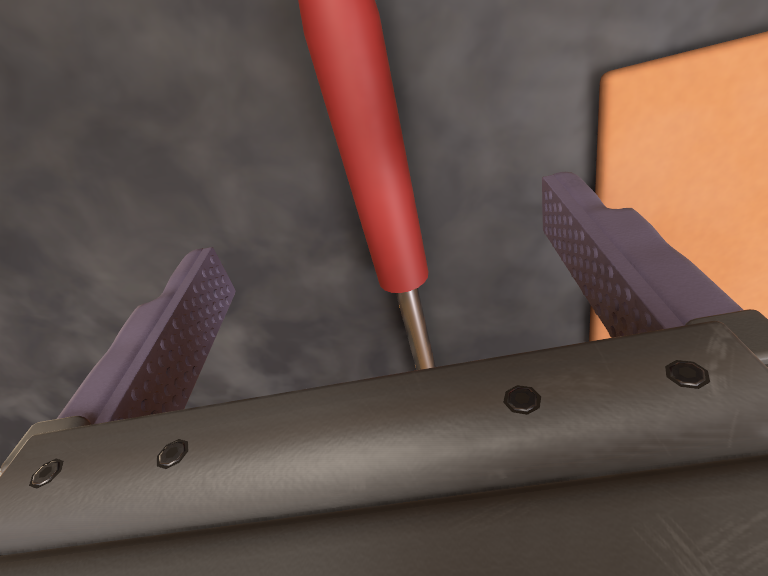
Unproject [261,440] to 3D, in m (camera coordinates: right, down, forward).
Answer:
(-0.017, 0.022, 0.063)

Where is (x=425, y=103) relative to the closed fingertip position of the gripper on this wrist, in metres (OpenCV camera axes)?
(0.020, -0.061, 0.036)

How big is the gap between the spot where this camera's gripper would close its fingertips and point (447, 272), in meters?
0.10

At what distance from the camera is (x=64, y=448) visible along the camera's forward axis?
0.231 feet

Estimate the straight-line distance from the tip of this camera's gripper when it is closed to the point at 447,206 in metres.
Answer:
0.08

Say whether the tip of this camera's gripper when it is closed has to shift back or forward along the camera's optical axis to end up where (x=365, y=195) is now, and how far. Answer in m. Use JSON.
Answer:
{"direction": "forward", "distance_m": 0.035}

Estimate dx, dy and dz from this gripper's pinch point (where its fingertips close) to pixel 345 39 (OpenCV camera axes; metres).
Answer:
(-0.011, -0.067, -0.002)

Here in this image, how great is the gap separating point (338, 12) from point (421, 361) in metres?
0.18

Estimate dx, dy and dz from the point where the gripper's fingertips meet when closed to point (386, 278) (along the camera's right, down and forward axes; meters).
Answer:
(0.004, 0.012, 0.063)

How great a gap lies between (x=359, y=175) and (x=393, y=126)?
0.92 inches

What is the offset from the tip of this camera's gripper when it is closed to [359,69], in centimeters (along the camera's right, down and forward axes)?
(-0.6, -6.0, 0.4)

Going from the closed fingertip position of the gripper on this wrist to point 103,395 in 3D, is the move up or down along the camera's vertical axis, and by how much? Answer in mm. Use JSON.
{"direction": "down", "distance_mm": 41}

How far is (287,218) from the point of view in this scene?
219mm

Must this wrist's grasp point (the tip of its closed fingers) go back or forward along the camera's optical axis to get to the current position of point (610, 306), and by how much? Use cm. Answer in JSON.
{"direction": "back", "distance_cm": 4.8}

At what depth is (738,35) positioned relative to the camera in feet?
0.57

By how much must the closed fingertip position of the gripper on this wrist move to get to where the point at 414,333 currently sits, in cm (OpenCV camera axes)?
(1.9, 4.2, 9.2)

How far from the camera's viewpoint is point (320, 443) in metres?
0.06

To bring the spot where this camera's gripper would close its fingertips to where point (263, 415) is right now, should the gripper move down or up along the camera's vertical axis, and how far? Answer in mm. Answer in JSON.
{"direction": "down", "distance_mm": 36}

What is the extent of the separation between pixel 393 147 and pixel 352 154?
17 mm

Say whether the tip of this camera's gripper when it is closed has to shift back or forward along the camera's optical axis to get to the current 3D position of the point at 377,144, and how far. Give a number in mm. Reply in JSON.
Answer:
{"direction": "forward", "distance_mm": 21}
